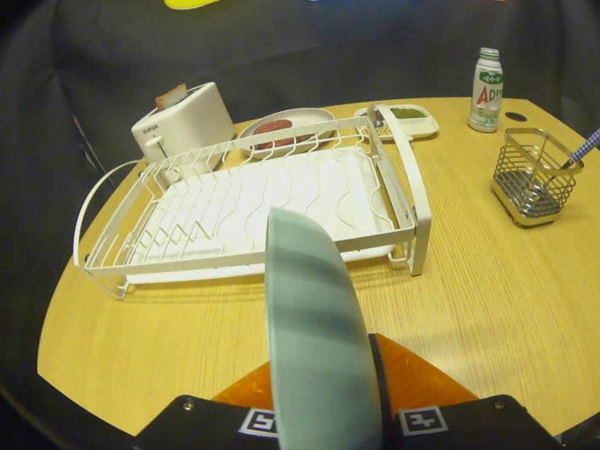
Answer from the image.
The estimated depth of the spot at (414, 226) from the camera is 20.8 cm.
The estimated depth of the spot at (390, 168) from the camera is 27.6 cm.
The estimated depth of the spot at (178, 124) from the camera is 40.5 cm.
